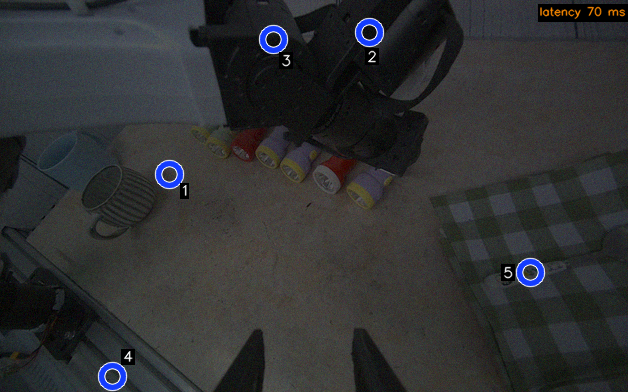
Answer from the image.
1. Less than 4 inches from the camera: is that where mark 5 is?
nope
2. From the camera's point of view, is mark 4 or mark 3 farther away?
mark 4
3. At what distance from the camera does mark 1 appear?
17.9 inches
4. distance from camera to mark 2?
5.5 inches
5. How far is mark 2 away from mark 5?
10.7 inches
